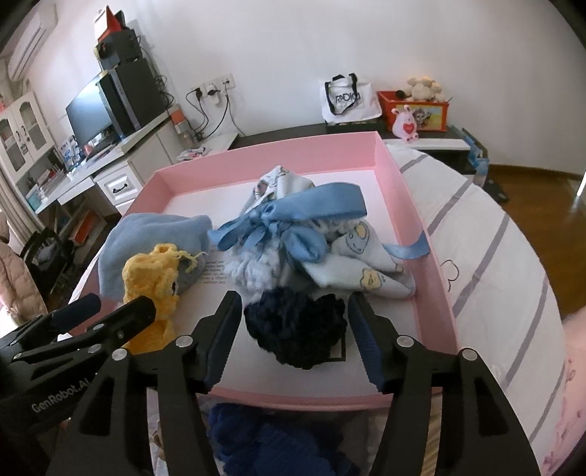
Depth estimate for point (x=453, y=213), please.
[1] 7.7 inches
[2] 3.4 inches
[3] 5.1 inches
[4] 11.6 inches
1
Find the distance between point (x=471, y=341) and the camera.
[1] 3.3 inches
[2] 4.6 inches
2
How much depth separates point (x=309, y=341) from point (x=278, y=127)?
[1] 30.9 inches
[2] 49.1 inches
2
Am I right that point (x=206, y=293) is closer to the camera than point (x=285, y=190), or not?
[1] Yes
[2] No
2
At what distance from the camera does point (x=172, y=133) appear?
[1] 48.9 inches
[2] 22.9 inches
1
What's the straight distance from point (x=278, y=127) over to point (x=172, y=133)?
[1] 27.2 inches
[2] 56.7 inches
1
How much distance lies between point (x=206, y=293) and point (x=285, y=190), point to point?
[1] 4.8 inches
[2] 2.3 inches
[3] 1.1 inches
1
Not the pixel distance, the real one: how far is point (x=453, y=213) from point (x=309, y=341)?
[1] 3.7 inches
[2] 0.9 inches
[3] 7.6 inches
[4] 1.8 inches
3
